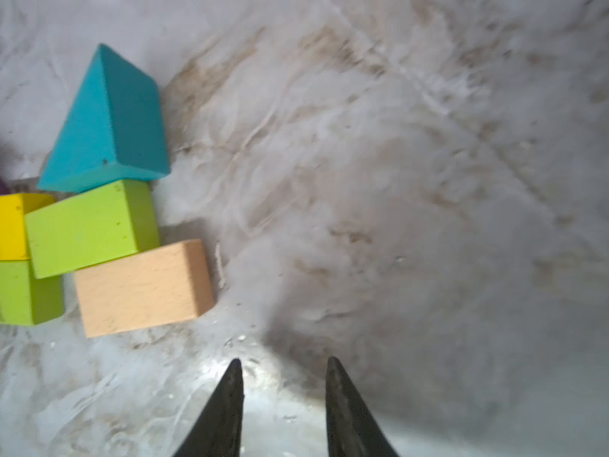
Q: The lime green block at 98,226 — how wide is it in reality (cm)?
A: 2.9 centimetres
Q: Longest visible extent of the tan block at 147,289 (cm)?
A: 6.0 centimetres
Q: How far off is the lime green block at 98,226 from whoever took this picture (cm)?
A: 11.0 centimetres
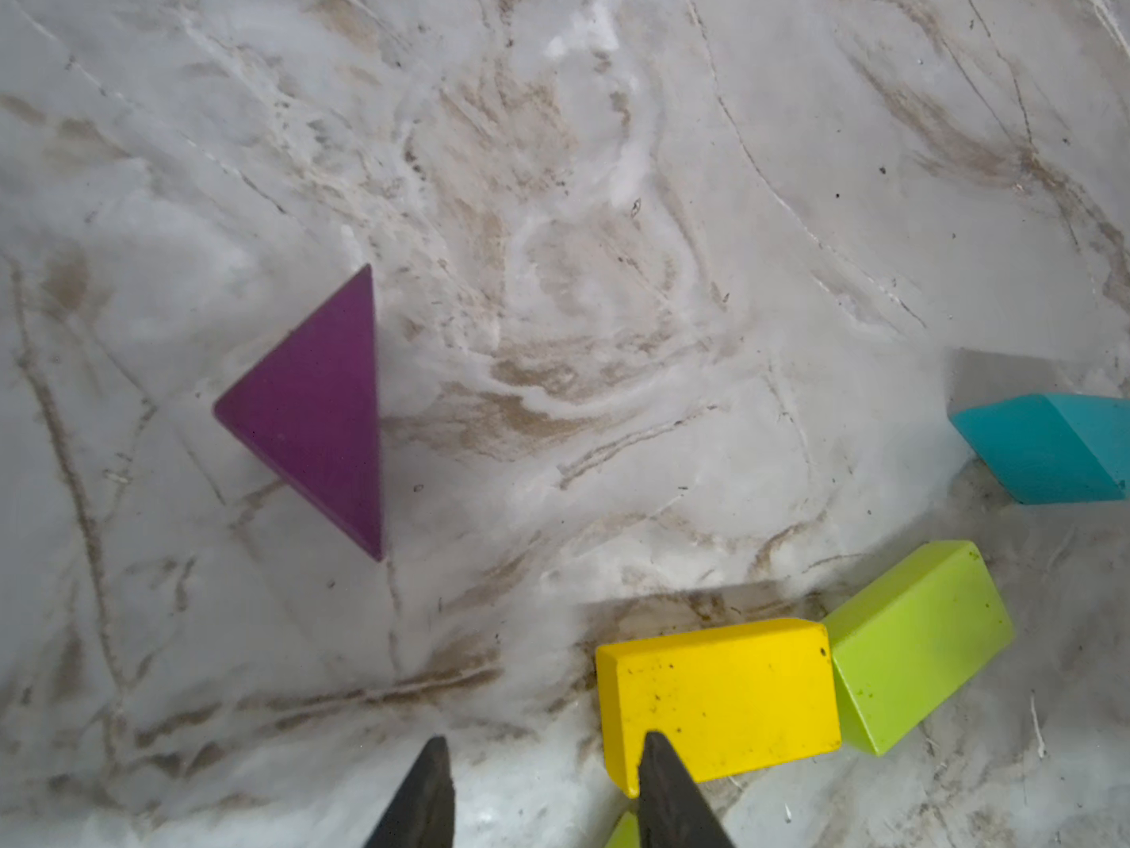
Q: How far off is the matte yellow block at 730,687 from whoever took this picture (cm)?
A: 13.2 centimetres
